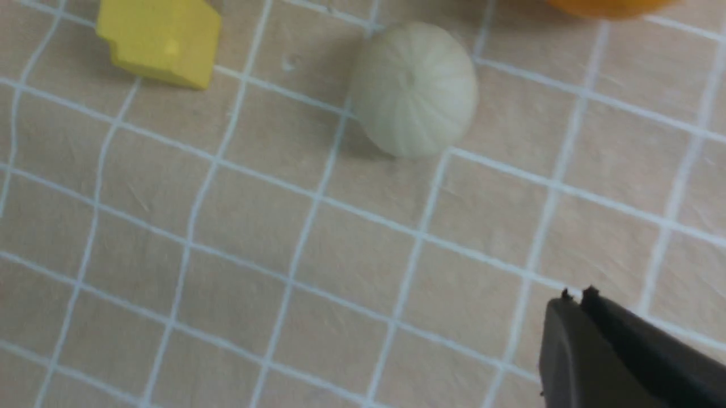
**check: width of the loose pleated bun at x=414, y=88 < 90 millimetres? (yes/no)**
yes

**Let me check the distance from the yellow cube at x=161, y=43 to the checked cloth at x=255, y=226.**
82 millimetres

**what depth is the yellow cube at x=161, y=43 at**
201 millimetres

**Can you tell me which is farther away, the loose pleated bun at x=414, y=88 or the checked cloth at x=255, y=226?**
the checked cloth

